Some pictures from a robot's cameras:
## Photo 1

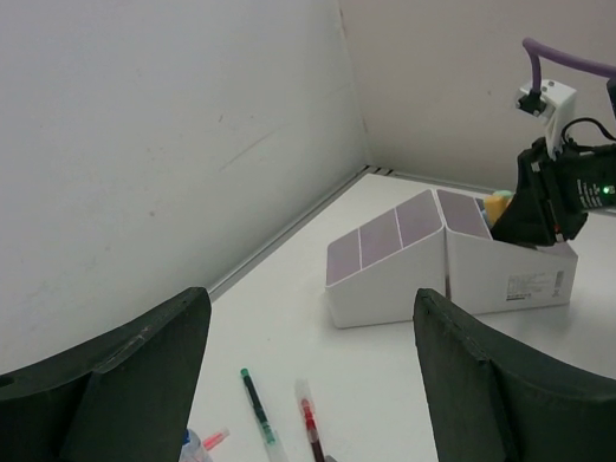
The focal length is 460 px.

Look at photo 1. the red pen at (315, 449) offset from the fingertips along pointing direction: 51 mm
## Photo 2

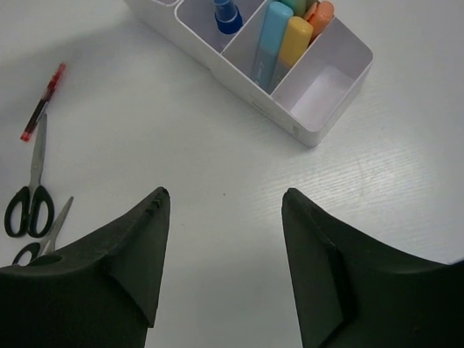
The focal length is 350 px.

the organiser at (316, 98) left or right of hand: Right
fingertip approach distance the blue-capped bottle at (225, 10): 187 mm
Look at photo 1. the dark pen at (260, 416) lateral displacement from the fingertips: Left 66 mm
